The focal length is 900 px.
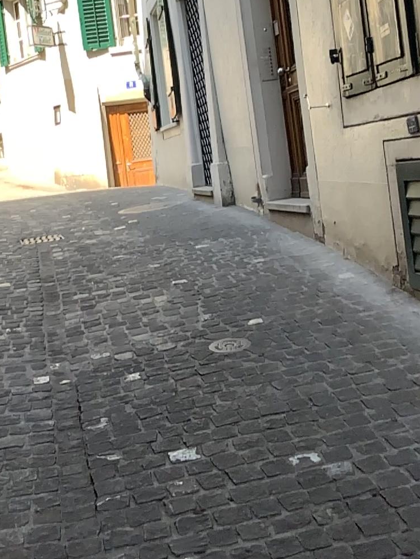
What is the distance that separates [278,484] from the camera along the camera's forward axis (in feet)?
9.22

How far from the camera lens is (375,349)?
3.86m

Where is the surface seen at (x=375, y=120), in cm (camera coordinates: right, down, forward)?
(83, -80, 457)

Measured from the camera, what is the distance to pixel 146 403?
354 cm

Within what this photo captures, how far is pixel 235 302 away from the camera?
4783 millimetres

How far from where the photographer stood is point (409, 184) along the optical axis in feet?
14.1

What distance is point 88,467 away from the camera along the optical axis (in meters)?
3.08

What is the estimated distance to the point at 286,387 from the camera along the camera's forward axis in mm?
3542

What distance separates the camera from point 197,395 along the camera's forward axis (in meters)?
3.57

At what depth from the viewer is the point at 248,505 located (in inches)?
107
